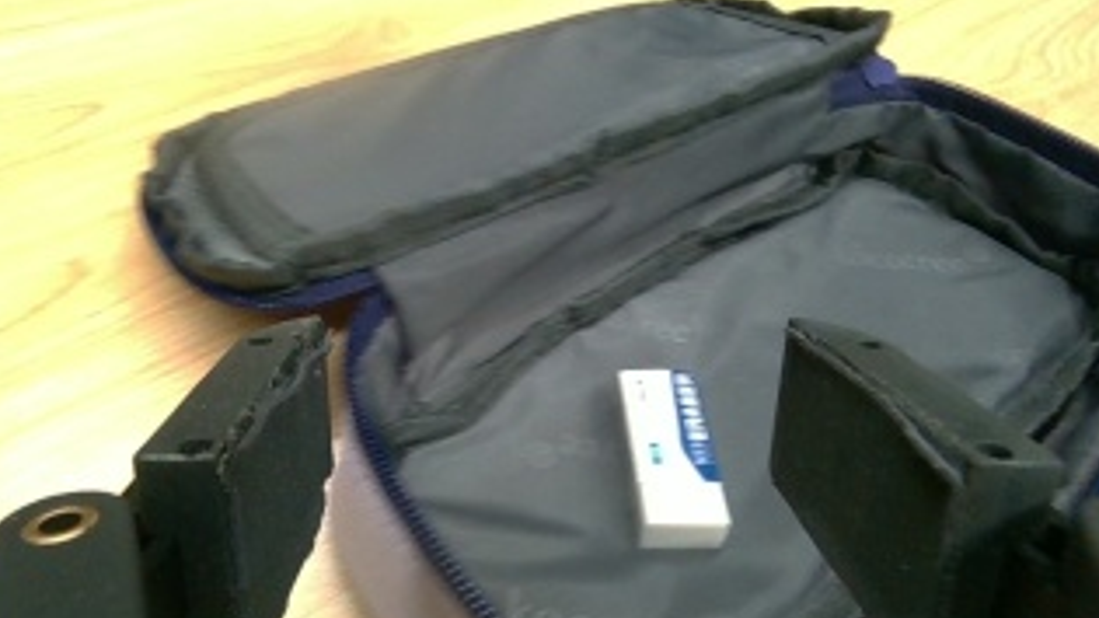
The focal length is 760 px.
For moving the small white eraser to the pencil case @ 629,179, state the direction in the image: up or down. -> Up
I'm curious, is the small white eraser wider than 0.3 in? Return a boolean. -> True
